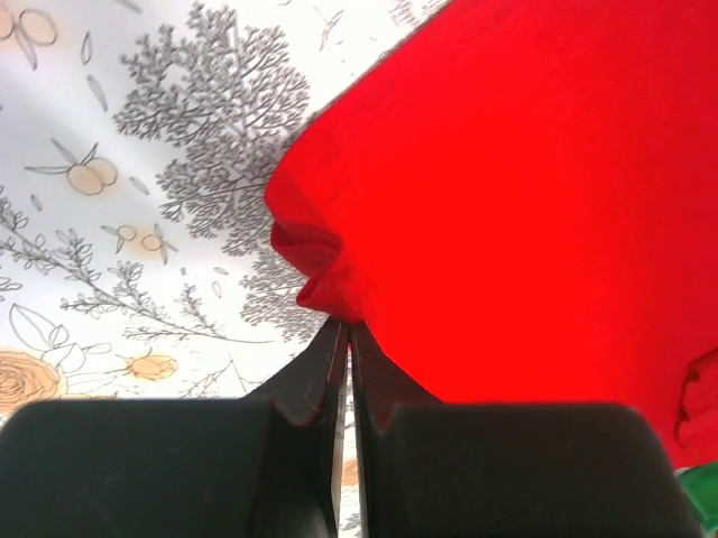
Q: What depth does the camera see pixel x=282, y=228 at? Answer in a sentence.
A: The camera sees pixel x=282, y=228 at a depth of 0.172 m.
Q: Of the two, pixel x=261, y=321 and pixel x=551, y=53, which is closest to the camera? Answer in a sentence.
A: Of pixel x=261, y=321 and pixel x=551, y=53, the camera is closer to pixel x=551, y=53.
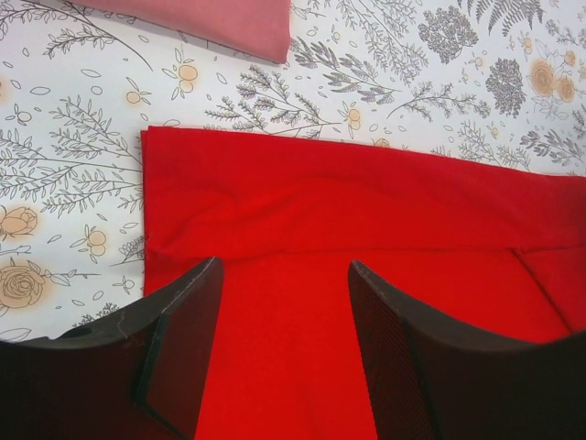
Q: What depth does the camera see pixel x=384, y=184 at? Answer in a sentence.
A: The camera sees pixel x=384, y=184 at a depth of 0.309 m.
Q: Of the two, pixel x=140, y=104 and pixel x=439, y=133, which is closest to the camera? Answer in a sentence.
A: Of pixel x=140, y=104 and pixel x=439, y=133, the camera is closer to pixel x=140, y=104.
